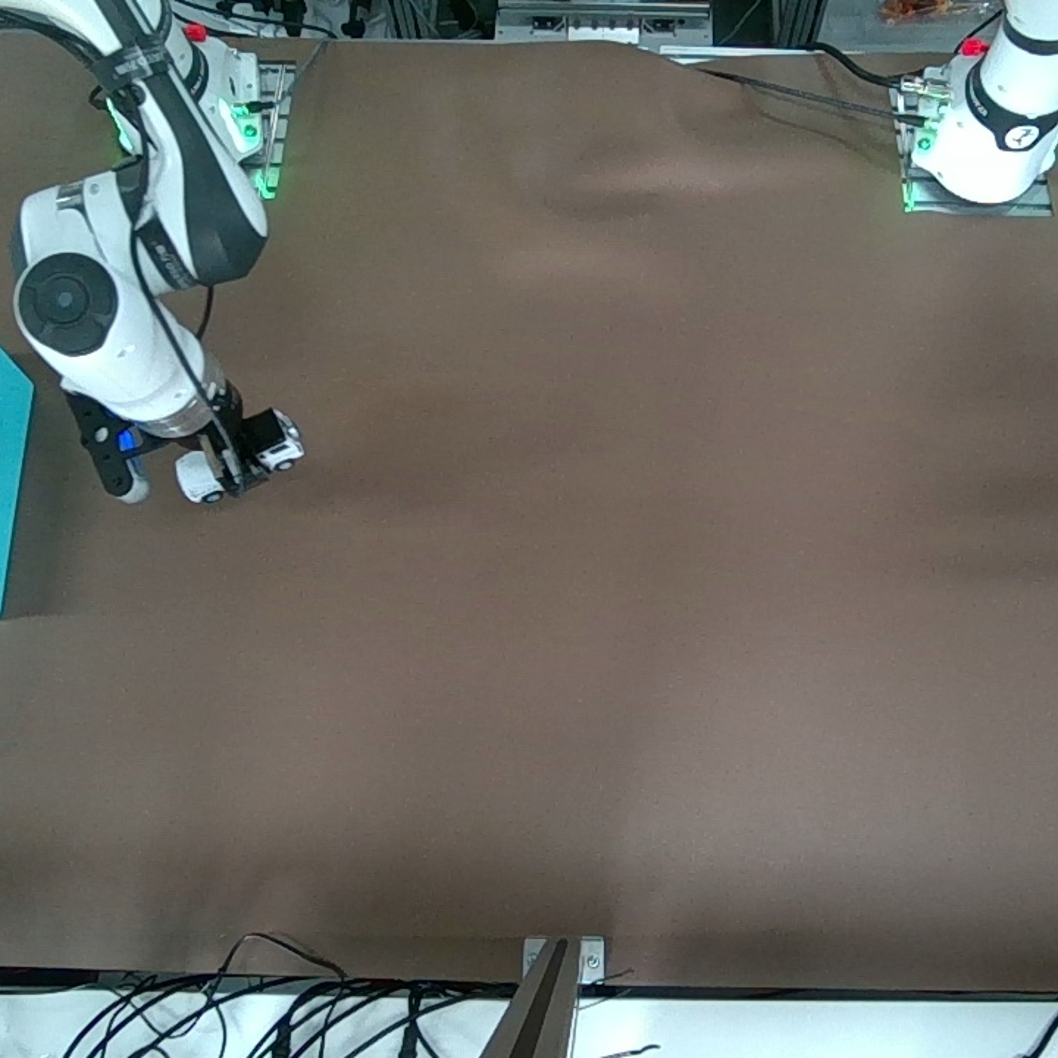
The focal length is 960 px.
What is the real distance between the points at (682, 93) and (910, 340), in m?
0.443
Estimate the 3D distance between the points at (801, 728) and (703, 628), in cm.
15.0
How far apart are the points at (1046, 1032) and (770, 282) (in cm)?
87.7
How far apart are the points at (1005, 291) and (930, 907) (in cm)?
74.3
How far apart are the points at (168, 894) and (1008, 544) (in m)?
0.988
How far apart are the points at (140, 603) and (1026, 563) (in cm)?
100.5
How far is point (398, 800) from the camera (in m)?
1.011
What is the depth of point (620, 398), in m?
1.160
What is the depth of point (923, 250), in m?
1.215
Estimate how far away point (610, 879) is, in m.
0.986
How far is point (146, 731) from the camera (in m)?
1.035
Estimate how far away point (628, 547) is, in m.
1.099
